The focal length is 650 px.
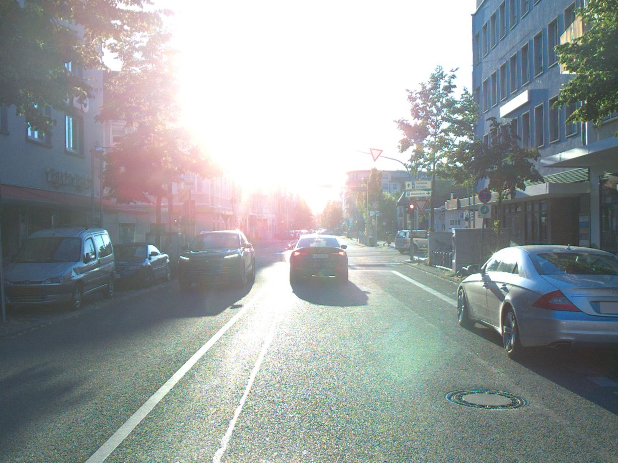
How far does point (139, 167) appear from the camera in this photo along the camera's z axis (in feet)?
84.8

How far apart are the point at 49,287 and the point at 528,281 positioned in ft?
32.7

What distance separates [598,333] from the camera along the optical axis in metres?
6.77

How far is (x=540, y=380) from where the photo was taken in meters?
6.92

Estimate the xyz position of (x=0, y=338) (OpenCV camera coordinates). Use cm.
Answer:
(-491, 162, 1064)

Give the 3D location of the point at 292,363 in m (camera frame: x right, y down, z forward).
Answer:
(-0.19, 1.48, 7.70)

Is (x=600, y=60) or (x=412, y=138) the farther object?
(x=412, y=138)

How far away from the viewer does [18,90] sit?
401 inches

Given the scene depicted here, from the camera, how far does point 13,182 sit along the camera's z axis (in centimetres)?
2170

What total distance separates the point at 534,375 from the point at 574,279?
1173 millimetres

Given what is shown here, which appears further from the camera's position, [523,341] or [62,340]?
[62,340]

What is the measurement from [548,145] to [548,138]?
12.4 inches

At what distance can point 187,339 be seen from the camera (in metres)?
9.52

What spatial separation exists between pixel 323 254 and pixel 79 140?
1355 cm

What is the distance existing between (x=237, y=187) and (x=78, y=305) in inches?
2526

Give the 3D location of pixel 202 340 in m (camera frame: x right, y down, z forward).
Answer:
(-1.51, 1.48, 9.34)

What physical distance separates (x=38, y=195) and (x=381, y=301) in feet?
41.7

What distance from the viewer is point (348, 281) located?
68.0ft

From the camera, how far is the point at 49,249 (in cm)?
1594

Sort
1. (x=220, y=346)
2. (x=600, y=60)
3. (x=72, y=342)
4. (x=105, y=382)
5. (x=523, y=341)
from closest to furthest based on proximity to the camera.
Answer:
1. (x=105, y=382)
2. (x=523, y=341)
3. (x=220, y=346)
4. (x=72, y=342)
5. (x=600, y=60)

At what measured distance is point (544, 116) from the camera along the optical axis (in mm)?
27709

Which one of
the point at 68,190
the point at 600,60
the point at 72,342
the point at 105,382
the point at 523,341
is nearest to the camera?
the point at 105,382

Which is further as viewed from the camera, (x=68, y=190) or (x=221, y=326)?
(x=68, y=190)
